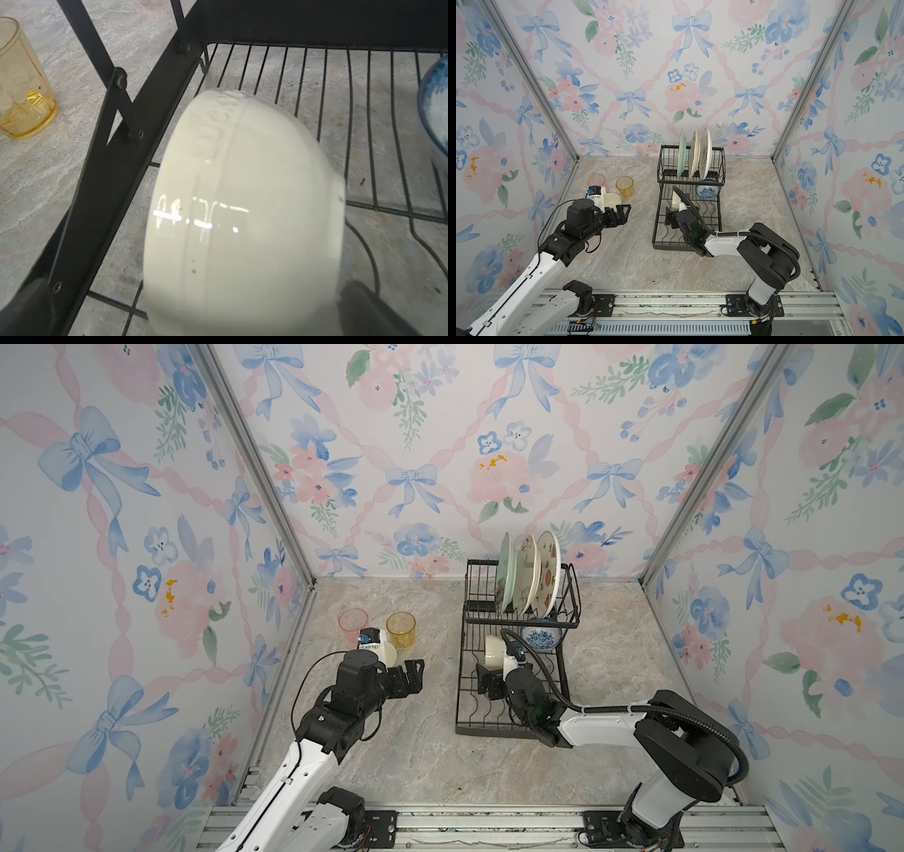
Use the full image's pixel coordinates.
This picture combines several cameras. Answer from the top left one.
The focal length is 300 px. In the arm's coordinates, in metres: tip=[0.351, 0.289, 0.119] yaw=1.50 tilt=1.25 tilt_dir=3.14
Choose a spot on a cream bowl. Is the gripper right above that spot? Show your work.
Cream bowl: pixel (237, 219)
Spot straight below the gripper: (192, 297)
Gap right in the picture ≈ 0.017 m
Gap up in the picture ≈ 0.017 m
Picture right, in the arm's axes = (cos(yaw), sin(yaw)) = (cos(1.50), sin(1.50)) = (0.071, 0.997)
Picture up, in the arm's axes = (-sin(yaw), cos(yaw)) = (-0.997, 0.071)
Move = gap right × picture right + gap up × picture up = 0.017 × (0.071, 0.997) + 0.017 × (-0.997, 0.071) = (-0.016, 0.018) m
Target = tip + move = (0.351, 0.289) + (-0.016, 0.018) = (0.335, 0.307) m
Distance to move = √((-0.016)² + 0.018²) = 0.024 m
Lined up (within 0.02 m)? 0.024 ≥ 0.02, so no
